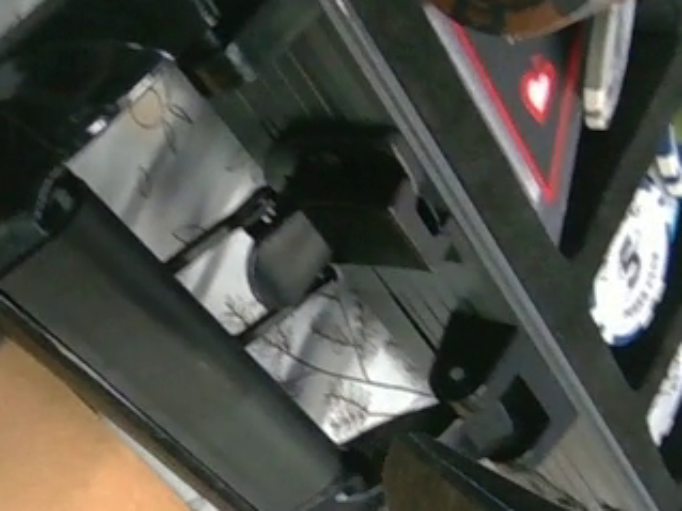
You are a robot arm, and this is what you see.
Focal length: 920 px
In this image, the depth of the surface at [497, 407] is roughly 202 mm.
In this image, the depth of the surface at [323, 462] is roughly 190 mm.
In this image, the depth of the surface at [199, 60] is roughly 132 mm.
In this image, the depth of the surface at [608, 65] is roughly 205 mm.
